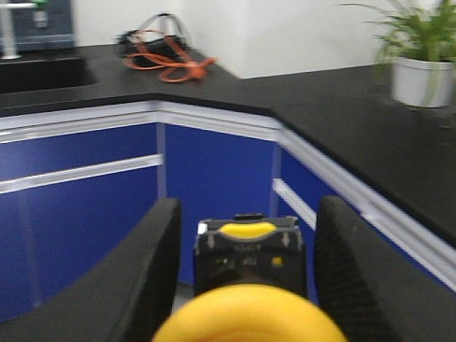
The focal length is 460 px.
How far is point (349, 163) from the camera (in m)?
0.967
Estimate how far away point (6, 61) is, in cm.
139.5
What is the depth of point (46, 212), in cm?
113.9
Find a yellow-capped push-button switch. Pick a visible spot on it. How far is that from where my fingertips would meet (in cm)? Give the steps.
Where the fingertips would meet: pixel (247, 232), depth ≈ 12.0 cm
Yellow-capped push-button switch: pixel (255, 230), depth ≈ 11.4 cm
Ahead = object depth - fingertip depth = 11.4 - 12.0 = -0.6 cm
Right of the fingertips ≈ 0.2 cm
Down from the fingertips ≈ -0.2 cm
Total distance = √(ahead² + right² + down²) = √((-0.6)² + 0.2² + (-0.2)²) = 0.7 cm
